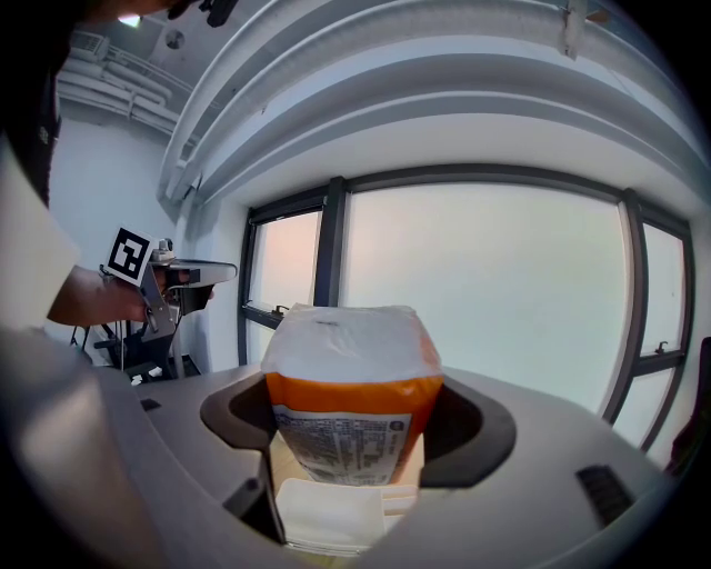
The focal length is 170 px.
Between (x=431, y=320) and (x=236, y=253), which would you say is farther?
(x=236, y=253)

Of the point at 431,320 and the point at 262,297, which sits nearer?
the point at 431,320

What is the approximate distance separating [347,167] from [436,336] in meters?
0.912

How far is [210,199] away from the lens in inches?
49.68

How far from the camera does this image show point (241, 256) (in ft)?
4.165

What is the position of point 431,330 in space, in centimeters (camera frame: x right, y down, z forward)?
(34.3, 21.3, 70.0)

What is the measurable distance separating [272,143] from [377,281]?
3.347ft

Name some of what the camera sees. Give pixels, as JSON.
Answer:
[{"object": "white holder", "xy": [328, 522]}, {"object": "pack", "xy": [349, 389]}]

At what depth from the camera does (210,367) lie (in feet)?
3.586

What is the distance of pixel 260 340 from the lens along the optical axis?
4.091ft

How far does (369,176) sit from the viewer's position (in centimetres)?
79.1

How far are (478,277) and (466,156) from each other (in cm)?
51.9

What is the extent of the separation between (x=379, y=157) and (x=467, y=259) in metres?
0.594

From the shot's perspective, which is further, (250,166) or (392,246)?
(250,166)

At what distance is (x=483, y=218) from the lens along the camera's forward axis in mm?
603

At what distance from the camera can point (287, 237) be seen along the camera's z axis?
110.6cm

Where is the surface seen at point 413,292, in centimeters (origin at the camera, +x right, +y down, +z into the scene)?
(26.9, 4.4, 74.4)

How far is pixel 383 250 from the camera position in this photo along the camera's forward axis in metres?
0.814
